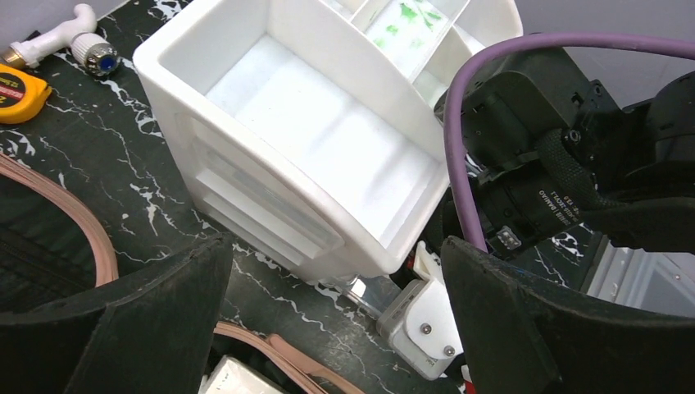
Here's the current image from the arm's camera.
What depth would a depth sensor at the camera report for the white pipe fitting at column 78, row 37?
approximately 15.2 inches
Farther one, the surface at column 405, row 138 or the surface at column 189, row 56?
the surface at column 405, row 138
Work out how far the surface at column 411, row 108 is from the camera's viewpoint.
approximately 9.3 inches
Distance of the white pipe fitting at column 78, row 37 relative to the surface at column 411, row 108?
approximately 15.2 inches
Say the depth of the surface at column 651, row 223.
approximately 6.3 inches
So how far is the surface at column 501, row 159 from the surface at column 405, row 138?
approximately 2.7 inches
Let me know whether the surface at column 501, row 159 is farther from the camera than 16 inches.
nope
